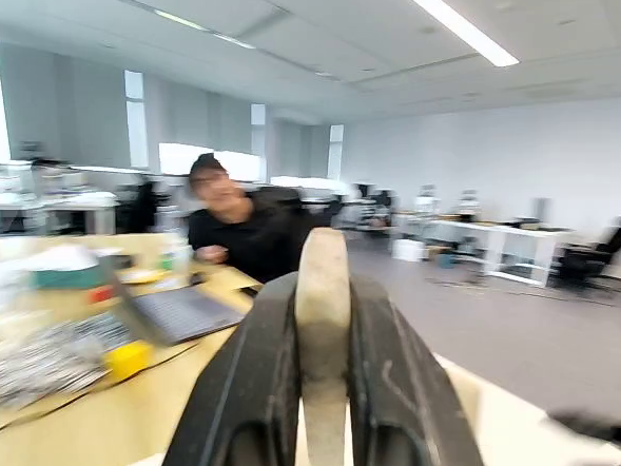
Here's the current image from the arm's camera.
Prompt: Work out which of point (218, 352) and point (158, 358) is closer to the camera.
a. point (158, 358) b. point (218, 352)
Response: b

Prompt: Ranking point (315, 290) and point (176, 272) by distance from the camera, which comes out farther?
a. point (315, 290) b. point (176, 272)
Response: b

Prompt: Need to know how much deeper point (125, 387) is than point (391, 347).
a. 50.5 cm b. 265.6 cm c. 87.9 cm d. 152.8 cm
Response: a

Prompt: Give the depth of point (303, 367) relative to the camera.
a. 7.4 cm b. 10.8 cm
Response: a

Prompt: How far is it from point (176, 272) over to point (218, 352)?
a. 58.9 cm b. 117.8 cm c. 29.5 cm
Response: b

